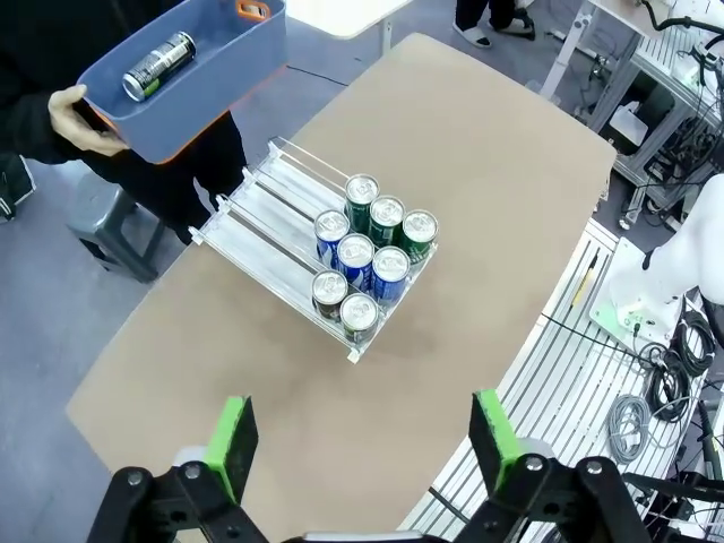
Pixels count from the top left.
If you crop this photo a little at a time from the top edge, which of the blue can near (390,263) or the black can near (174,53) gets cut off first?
The black can
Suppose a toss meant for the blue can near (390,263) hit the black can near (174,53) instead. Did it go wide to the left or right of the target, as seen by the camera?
Left
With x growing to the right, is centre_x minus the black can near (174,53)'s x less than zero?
No
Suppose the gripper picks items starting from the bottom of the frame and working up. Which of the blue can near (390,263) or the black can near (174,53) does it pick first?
The blue can
